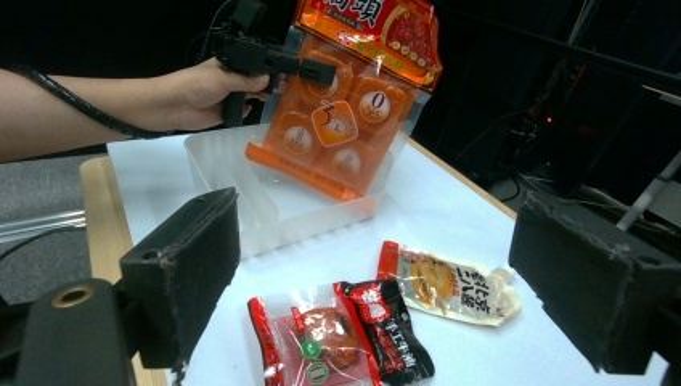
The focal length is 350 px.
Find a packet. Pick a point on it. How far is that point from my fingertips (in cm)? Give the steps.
Where the fingertips would meet: pixel (367, 212), depth ≈ 11.2 cm
Packet: pixel (450, 287), depth ≈ 38.6 cm
Forward = object depth - fingertip depth = 38.6 - 11.2 = 27.4 cm
Right of the fingertips ≈ 11.4 cm
Down from the fingertips ≈ 9.8 cm
Total distance = √(forward² + right² + down²) = √(27.4² + 11.4² + 9.8²) = 31.3 cm
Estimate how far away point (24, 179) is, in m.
1.37
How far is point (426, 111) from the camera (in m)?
1.71
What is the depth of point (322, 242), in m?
0.44
